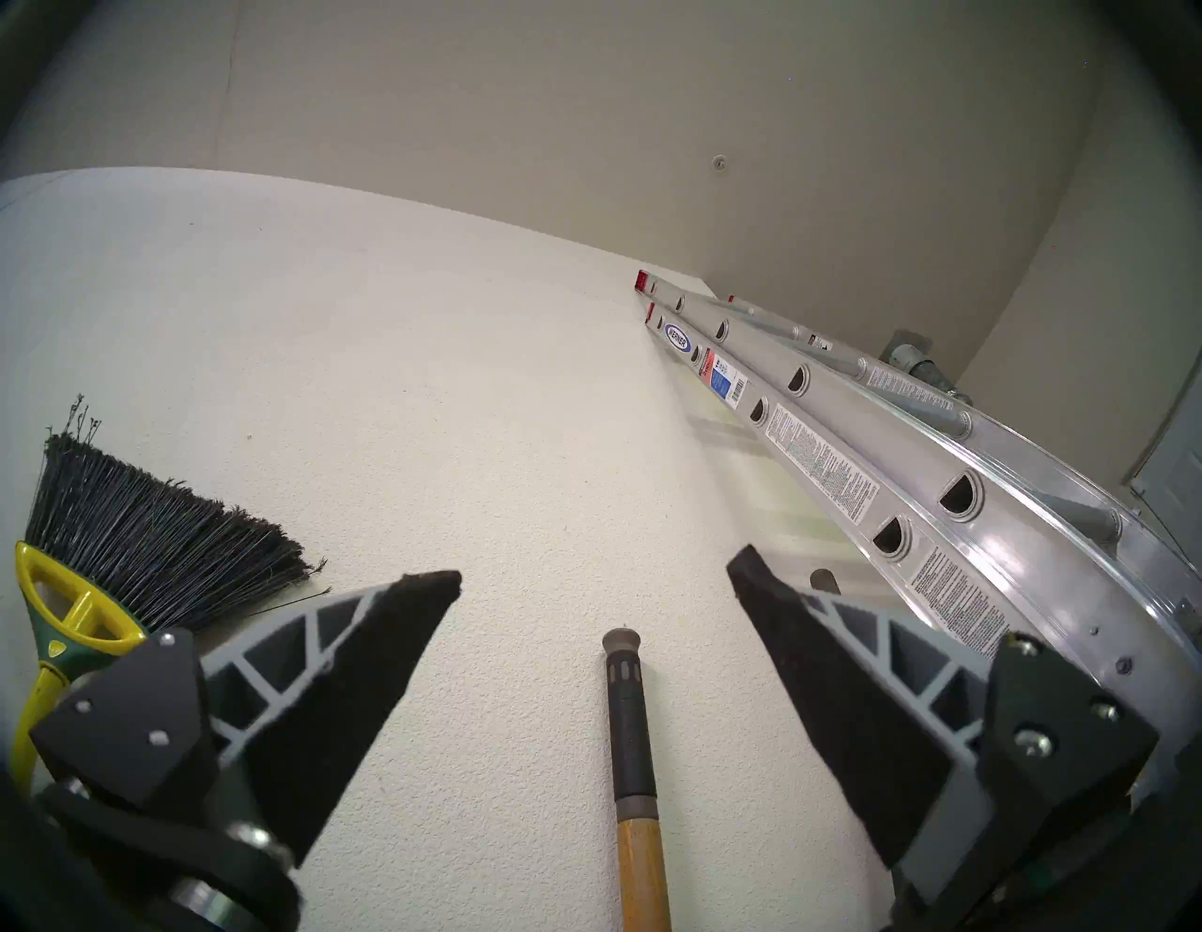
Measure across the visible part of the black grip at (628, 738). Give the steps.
Real size ≈ 13.6 cm
Edge pixels: (618, 649), (635, 795)
Size in the image = √((635 - 618)² + (795 - 649)²) = 147 px
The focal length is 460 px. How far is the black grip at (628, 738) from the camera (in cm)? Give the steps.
Distance = focal length × real size / size in the image = 460 × 13.6 / 147 = 42.6 cm
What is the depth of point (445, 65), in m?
1.482
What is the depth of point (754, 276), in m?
2.106
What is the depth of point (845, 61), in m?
1.496
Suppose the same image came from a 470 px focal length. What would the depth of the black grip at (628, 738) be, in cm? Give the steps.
Distance = focal length × real size / size in the image = 470 × 13.6 / 147 = 43.5 cm
